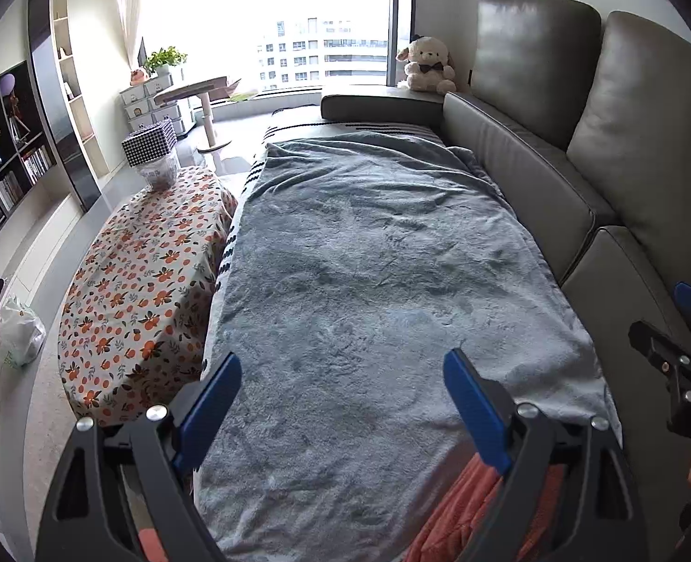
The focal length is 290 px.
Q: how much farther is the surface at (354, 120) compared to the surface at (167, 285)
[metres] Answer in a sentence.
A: Compared with the surface at (167, 285), the surface at (354, 120) is farther from the lens by 0.513 m.
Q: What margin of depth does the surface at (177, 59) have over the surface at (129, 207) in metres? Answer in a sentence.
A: The depth of the surface at (177, 59) minus the depth of the surface at (129, 207) comes out to 0.915 m.
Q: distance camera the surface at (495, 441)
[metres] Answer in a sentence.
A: The range from the camera to the surface at (495, 441) is 0.074 m.
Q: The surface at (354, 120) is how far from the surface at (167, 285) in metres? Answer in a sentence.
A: The surface at (167, 285) and the surface at (354, 120) sit about 1.003 m from each other.
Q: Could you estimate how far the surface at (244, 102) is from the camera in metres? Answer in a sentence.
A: From the look of it, the surface at (244, 102) is 2.520 m from the camera.
